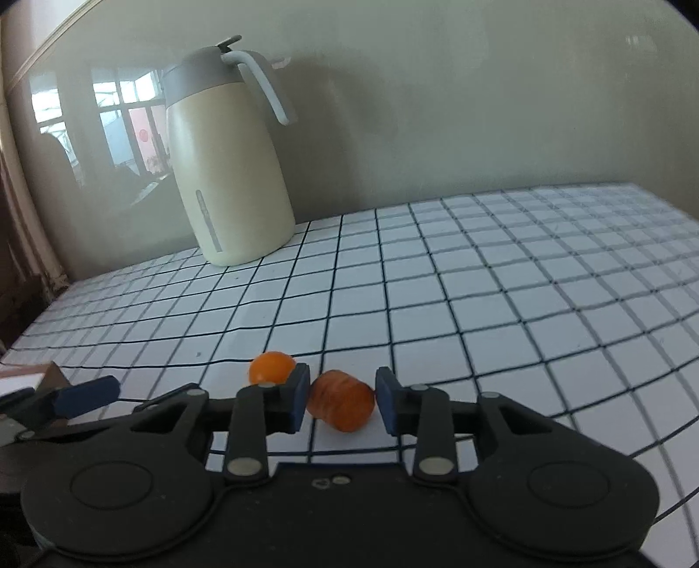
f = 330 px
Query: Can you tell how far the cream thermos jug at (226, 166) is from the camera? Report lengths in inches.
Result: 12.7
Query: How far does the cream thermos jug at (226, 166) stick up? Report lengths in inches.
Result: 9.8
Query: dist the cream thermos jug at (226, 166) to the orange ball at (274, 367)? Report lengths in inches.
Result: 9.8
